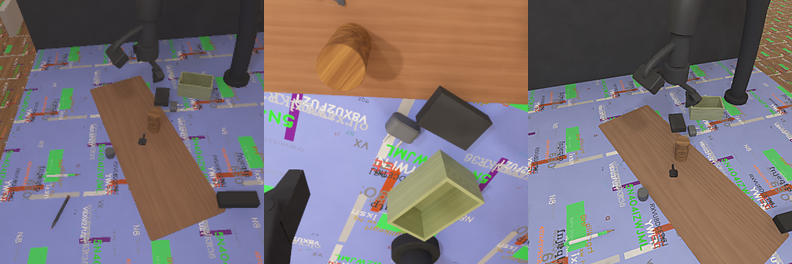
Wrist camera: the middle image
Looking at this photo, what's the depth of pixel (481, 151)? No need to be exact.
35 cm
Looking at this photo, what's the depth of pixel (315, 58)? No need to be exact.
27 cm
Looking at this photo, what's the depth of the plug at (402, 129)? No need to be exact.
29 cm
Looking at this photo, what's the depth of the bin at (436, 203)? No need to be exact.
39 cm
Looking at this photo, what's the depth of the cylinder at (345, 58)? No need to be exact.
19 cm
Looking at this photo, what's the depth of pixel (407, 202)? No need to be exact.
34 cm
